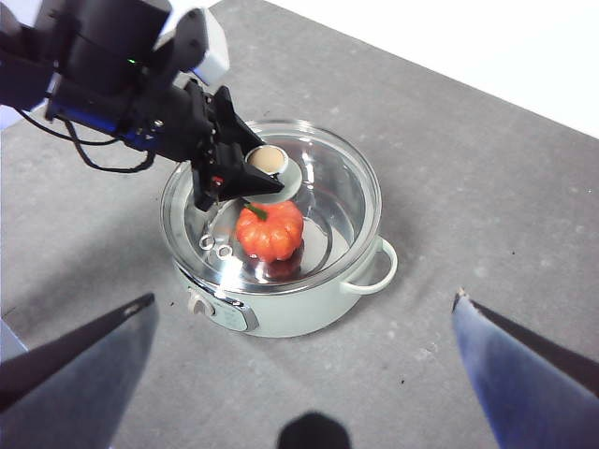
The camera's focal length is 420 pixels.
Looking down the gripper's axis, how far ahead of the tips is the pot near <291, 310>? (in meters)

Close to 0.254 m.

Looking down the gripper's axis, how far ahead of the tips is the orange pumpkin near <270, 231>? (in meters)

Close to 0.330 m.

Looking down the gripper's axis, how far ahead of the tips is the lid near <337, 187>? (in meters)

Close to 0.401 m.

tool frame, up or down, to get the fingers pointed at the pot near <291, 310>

You'd move down.

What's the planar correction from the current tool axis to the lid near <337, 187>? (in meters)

Shift 0.040 m right and 0.079 m down.

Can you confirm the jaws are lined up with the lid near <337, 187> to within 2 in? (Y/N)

N

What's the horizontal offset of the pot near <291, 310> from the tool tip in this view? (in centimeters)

Probably 1.5 cm left.

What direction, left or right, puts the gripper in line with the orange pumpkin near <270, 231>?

Pretty sure it's left.

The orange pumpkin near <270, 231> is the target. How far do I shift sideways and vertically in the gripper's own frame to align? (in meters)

Move 0.041 m left and 0.111 m down.

